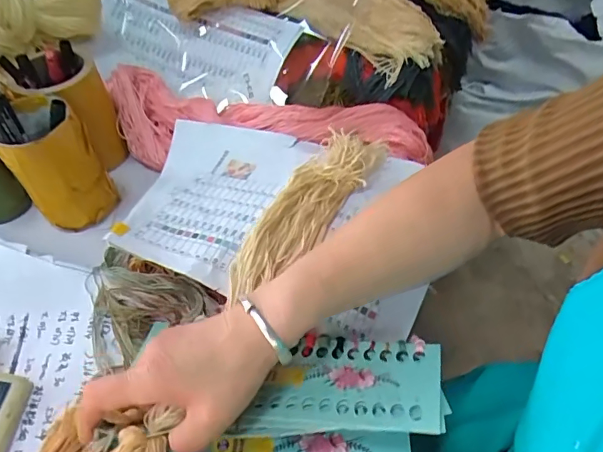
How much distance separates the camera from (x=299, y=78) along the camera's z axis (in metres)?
0.626

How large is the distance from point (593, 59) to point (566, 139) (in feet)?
3.072

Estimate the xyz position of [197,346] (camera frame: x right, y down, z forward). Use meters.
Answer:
(-0.072, 0.083, 0.315)

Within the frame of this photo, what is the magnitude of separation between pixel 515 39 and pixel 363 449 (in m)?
0.995

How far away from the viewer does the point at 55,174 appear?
1.539 feet

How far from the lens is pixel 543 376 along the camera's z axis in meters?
0.291

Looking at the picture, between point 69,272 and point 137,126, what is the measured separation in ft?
0.663

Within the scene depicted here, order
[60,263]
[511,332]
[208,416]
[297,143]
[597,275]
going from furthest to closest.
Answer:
[511,332] > [297,143] > [60,263] > [208,416] > [597,275]

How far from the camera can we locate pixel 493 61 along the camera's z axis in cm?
107.2

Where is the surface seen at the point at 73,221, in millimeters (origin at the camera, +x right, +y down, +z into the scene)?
(-253, -3, 518)

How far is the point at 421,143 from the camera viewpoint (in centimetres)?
57.8

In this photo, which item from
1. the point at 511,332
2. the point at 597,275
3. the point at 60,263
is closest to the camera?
the point at 597,275

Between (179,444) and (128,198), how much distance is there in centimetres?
33.7

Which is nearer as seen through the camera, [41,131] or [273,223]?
[273,223]

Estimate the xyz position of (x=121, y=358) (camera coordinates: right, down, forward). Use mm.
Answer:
(-162, 119, 410)

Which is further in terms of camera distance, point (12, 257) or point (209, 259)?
point (12, 257)

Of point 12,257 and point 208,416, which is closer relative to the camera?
point 208,416

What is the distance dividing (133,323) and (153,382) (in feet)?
0.418

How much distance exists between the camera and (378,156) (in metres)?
0.500

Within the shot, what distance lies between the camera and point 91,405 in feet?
1.003

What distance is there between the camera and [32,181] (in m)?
0.468

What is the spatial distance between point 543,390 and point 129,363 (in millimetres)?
328

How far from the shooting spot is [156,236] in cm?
43.3
